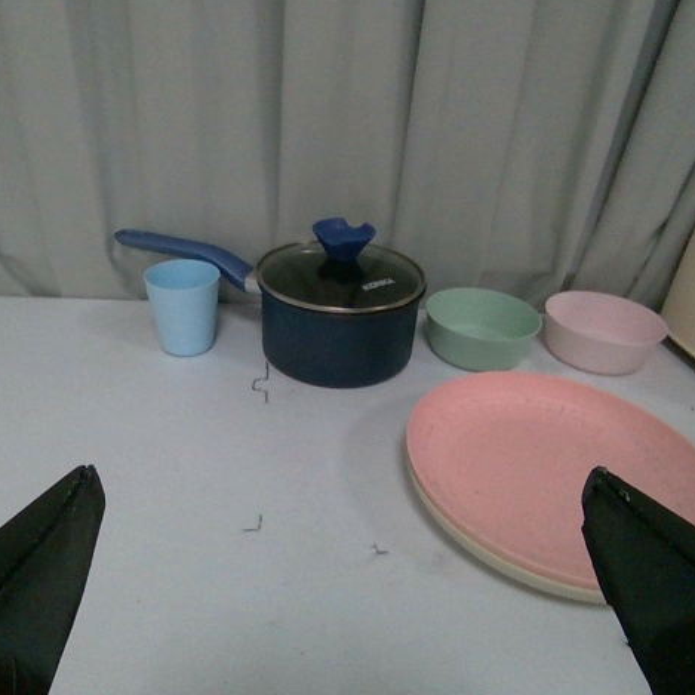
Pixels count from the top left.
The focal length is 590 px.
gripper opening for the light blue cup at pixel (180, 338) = 6.4 cm
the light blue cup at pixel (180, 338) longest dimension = 10.5 cm
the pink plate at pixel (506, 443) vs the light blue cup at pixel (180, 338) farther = the light blue cup
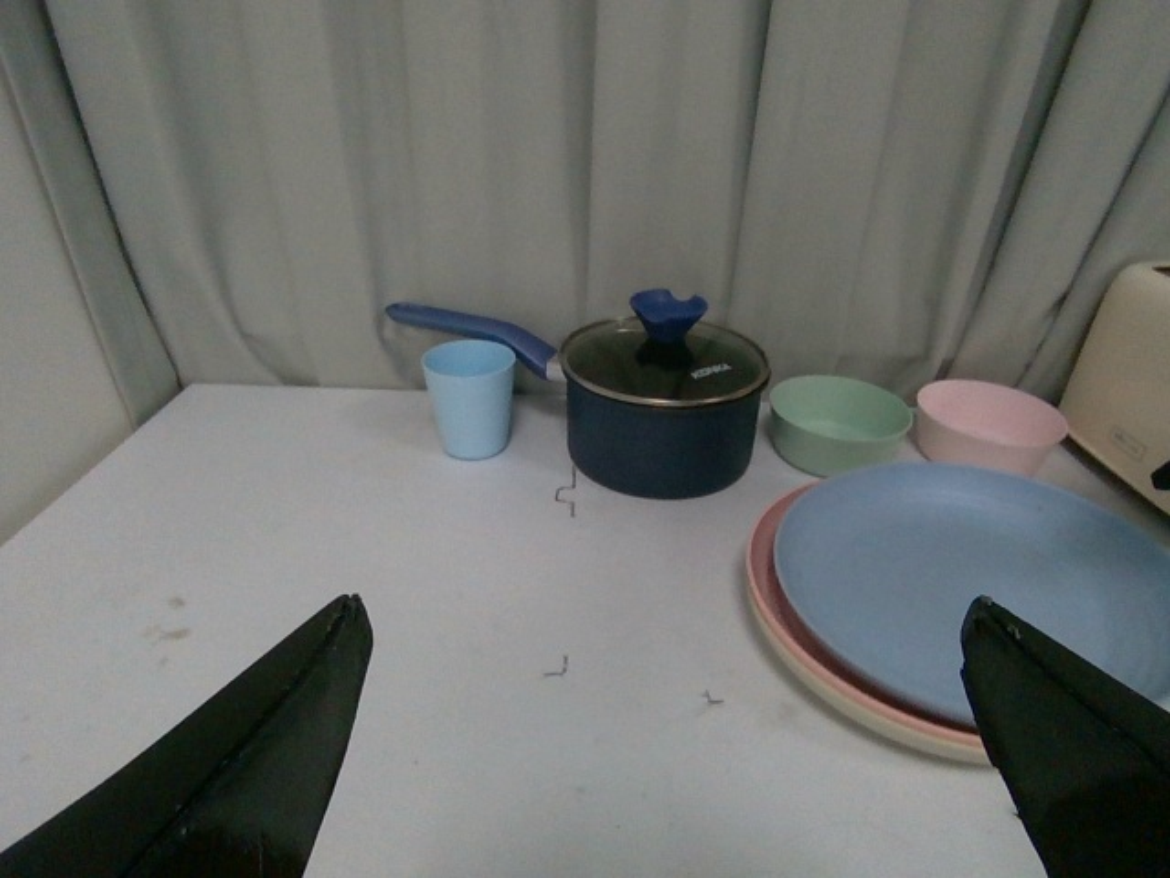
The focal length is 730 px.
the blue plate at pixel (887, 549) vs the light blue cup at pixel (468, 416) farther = the light blue cup
